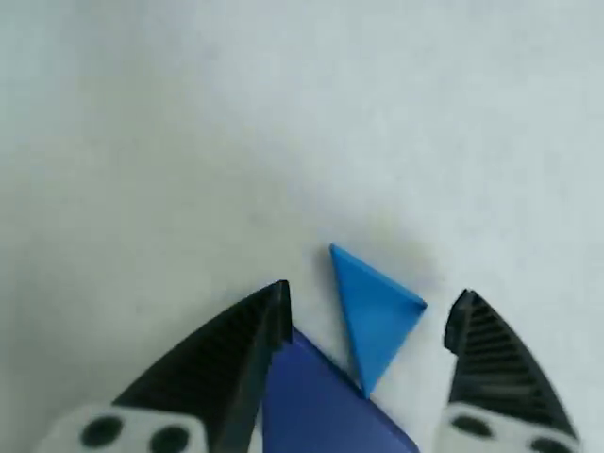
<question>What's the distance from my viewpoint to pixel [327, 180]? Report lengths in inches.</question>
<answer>5.3</answer>
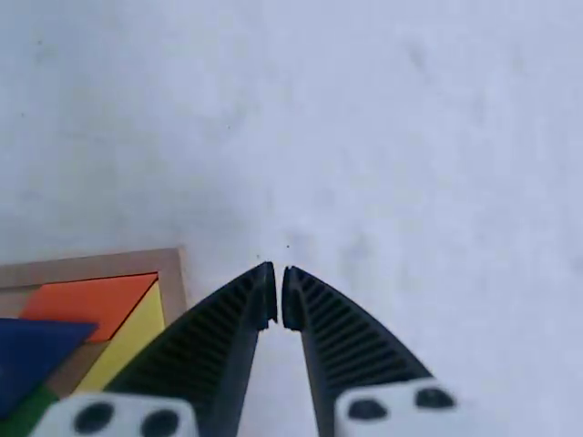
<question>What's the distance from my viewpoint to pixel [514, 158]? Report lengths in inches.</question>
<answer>6.1</answer>
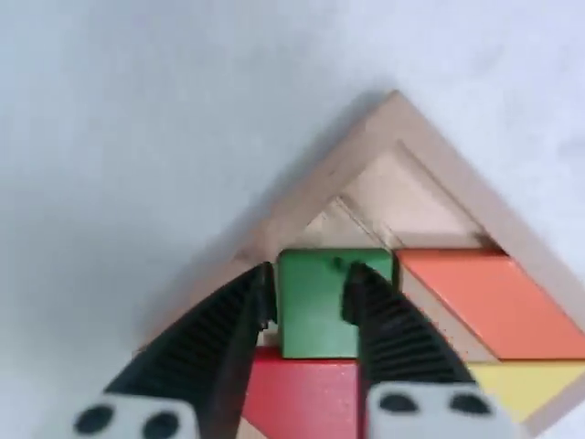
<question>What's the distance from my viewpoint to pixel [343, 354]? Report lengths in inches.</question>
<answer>5.2</answer>
